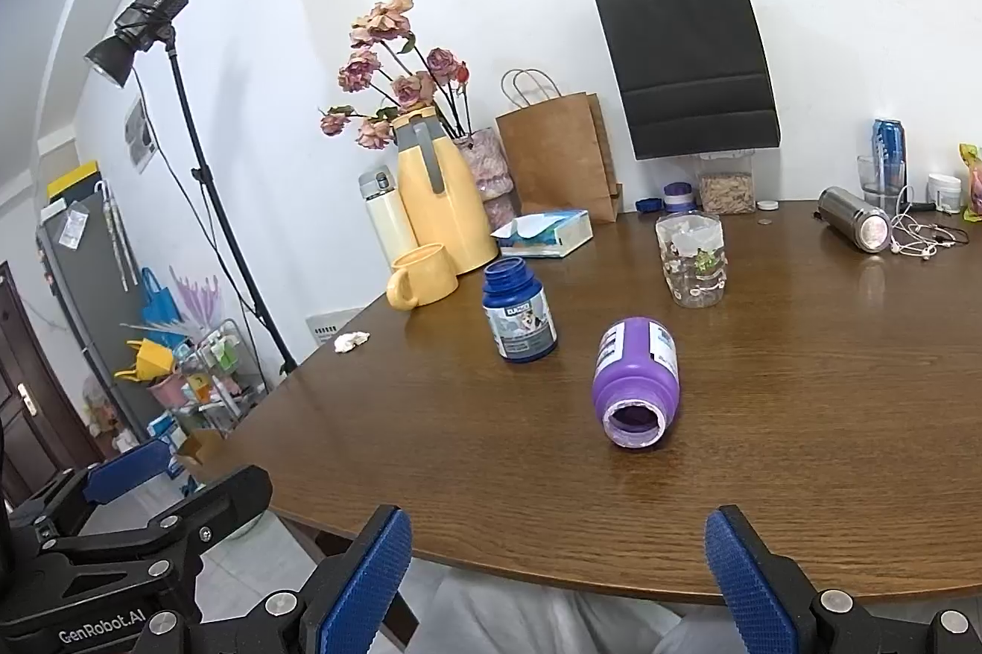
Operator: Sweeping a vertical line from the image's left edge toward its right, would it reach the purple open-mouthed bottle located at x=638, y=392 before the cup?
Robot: no
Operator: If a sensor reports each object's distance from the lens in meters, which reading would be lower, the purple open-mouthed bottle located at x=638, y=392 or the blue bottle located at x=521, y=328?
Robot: the purple open-mouthed bottle
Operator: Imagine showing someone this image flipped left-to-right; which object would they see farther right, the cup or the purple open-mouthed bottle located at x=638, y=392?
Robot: the cup
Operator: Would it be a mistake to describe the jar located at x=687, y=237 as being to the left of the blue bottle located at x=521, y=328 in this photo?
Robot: yes
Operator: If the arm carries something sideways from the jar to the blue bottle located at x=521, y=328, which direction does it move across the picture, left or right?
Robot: left
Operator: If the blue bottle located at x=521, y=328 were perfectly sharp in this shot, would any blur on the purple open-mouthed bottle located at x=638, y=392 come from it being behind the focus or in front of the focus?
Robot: in front of the focus
